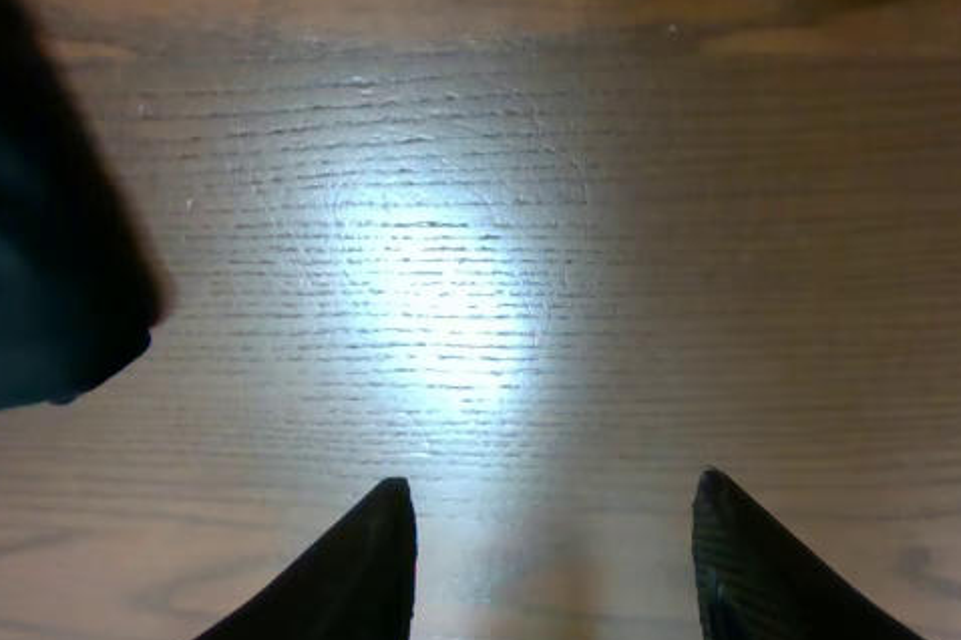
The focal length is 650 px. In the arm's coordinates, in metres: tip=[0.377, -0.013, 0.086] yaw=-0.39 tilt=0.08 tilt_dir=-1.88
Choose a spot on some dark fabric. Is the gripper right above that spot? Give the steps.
Dark fabric: pixel (35, 292)
Going straight down, the gripper lands at: (548, 238)
Gap right in the picture ≈ -0.135 m
Gap up in the picture ≈ -0.008 m
Picture right, in the arm's axes = (cos(yaw), sin(yaw)) = (cos(-0.39), sin(-0.39)) = (0.925, -0.380)
Picture up, in the arm's axes = (-sin(yaw), cos(yaw)) = (0.380, 0.925)
Move = gap right * picture right + gap up * picture up = -0.135 * (0.925, -0.380) + (-0.008) * (0.380, 0.925) = (-0.128, 0.044) m
Target = tip + move = (0.377, -0.013) + (-0.128, 0.044) = (0.249, 0.031) m
Distance to move = sqrt((-0.128)^2 + 0.044^2) = 0.135 m
Lined up (within 0.02 m)? 0.135 >= 0.02, so no
